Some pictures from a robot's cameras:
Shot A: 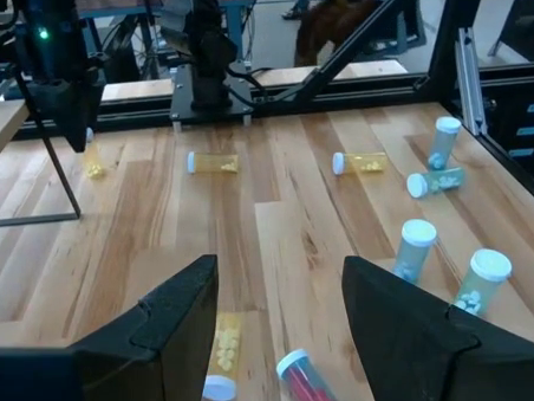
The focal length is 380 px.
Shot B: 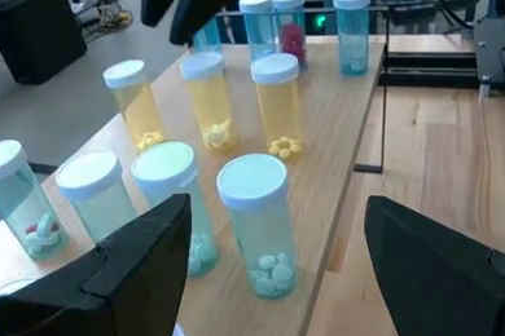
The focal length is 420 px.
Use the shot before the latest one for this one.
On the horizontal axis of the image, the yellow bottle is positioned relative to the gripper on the right.
